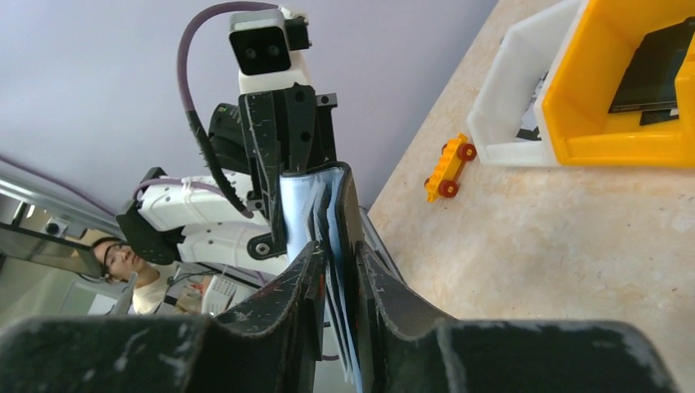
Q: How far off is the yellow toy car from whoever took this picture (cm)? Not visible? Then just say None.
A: About 55.2 centimetres.
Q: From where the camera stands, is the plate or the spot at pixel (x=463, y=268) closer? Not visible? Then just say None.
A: None
